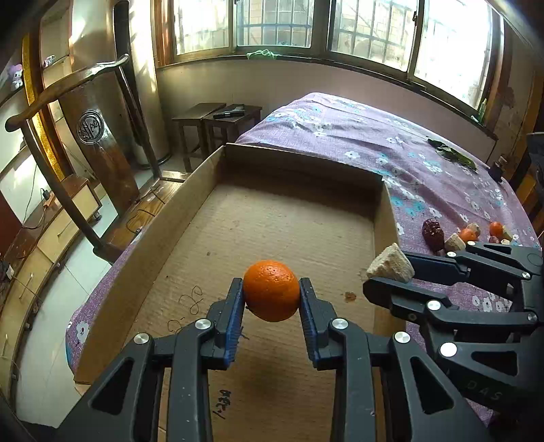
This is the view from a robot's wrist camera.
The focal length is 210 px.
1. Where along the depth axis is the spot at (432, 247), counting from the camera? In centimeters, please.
20.7
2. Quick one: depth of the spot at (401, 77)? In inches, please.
34.4
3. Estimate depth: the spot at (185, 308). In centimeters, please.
14.8
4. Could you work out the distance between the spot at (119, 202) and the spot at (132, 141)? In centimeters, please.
127.0
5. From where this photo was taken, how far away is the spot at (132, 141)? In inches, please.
54.3
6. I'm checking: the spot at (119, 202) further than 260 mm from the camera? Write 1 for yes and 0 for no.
1
